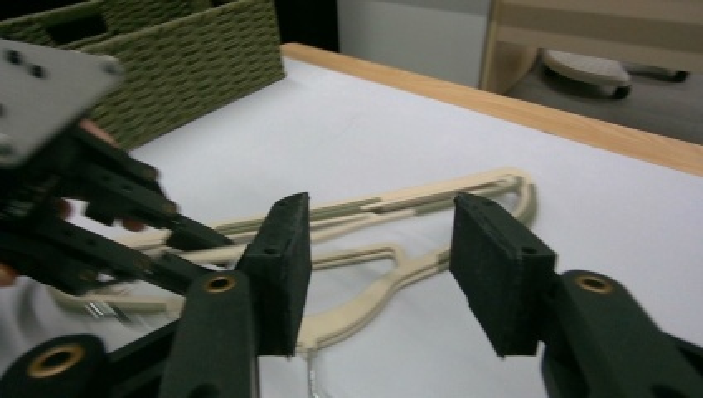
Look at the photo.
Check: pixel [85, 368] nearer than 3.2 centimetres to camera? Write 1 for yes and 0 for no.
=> 0
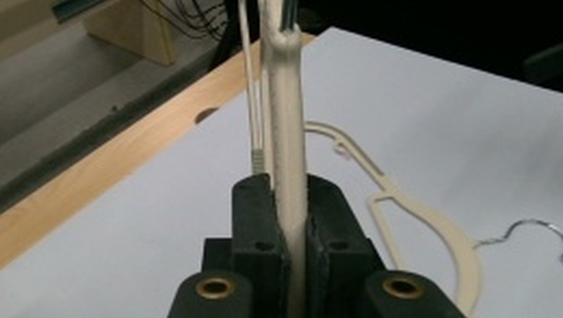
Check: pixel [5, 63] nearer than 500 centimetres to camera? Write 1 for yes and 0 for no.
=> 1
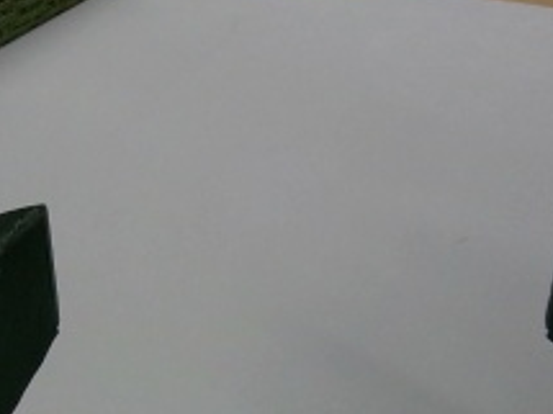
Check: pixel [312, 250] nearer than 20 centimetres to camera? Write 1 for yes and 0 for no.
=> 0
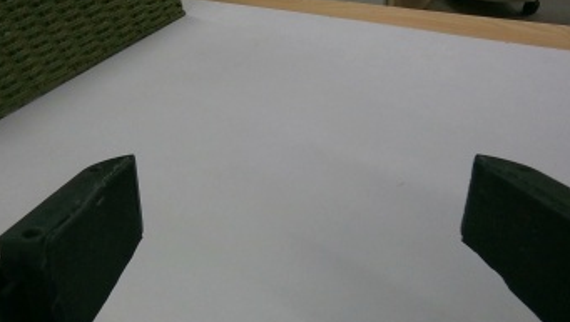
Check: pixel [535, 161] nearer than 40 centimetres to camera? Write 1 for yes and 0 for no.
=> 1
